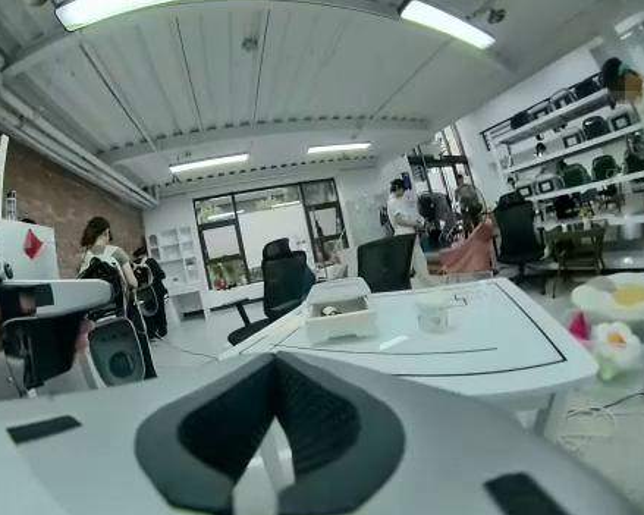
**Question:** When you look at this photo, can you tell me which of the two, the box at column 339, row 305 or the point at column 461, row 261, is positioned farther away from the camera that took it? Tell me briefly.
**Answer:** the point at column 461, row 261

**Question:** For this photo, is the point at column 291, row 257 or the point at column 277, row 173 closer to the camera? Answer in a sentence.
**Answer:** The closer one is the point at column 291, row 257.

**Question:** The point at column 213, row 228 and the point at column 96, row 162: which one is nearer to the camera? Answer in a sentence.
**Answer:** The closer one is the point at column 96, row 162.

**Question:** Depth estimate for the point at column 304, row 226, please. Report lengths in cm. Tell me briefly.
**Answer:** Maybe 436 cm.

**Question:** camera to the point at column 225, row 172 distance pls
Report lengths in cm. Tell me briefly.
**Answer:** Looks like 386 cm.

**Question:** How far apart, point to point, are the point at column 461, row 261 and the box at column 339, row 305, in cm? Tell me briefly.
**Answer:** Approximately 268 cm.

